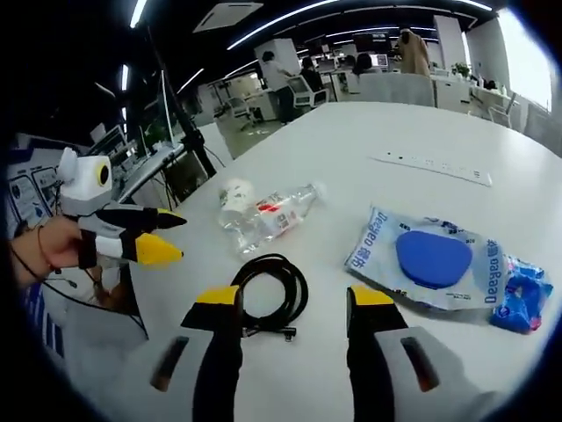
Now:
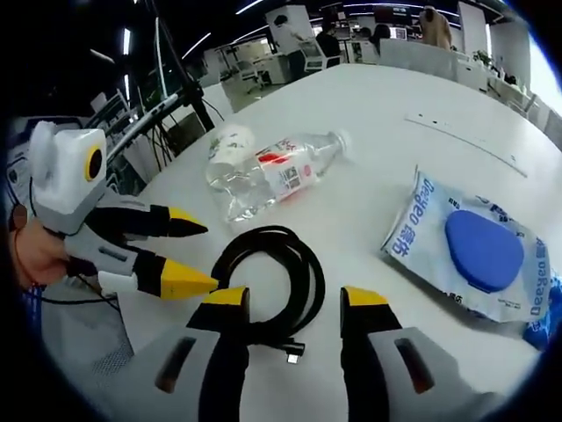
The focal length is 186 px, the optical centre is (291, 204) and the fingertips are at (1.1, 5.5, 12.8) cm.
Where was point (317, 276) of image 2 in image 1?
[302, 284]
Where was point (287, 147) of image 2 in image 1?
[277, 199]
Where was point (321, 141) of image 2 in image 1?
[303, 191]
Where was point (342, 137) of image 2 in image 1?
[318, 187]
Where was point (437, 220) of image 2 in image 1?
[389, 240]
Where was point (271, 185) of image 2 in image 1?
[269, 226]
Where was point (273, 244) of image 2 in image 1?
[272, 267]
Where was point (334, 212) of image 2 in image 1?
[313, 242]
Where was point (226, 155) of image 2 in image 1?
[233, 204]
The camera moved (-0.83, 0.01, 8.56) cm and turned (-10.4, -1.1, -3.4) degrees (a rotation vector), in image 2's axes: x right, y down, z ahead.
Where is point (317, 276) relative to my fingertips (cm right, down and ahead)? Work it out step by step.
Match in image 1: (302, 284)
Lens distortion: too large to triangulate
Estimated depth ≈ 14.8 cm
Right of the camera ≈ 2.2 cm
Down from the camera ≈ 6.1 cm
Offset = (right, down, depth) - fingertips = (2.2, 6.1, 14.8) - (1.1, 5.5, 12.8) = (1.1, 0.6, 2.0) cm
If I closed now, would that point be between the fingertips? no
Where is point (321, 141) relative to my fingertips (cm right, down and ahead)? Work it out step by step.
Match in image 1: (303, 191)
Lens distortion: too large to triangulate
Estimated depth ≈ 19.8 cm
Right of the camera ≈ 3.5 cm
Down from the camera ≈ -7.1 cm
Offset = (right, down, depth) - fingertips = (3.5, -7.1, 19.8) - (1.1, 5.5, 12.8) = (2.4, -12.6, 7.0) cm
If I closed now, would that point be between the fingertips? no
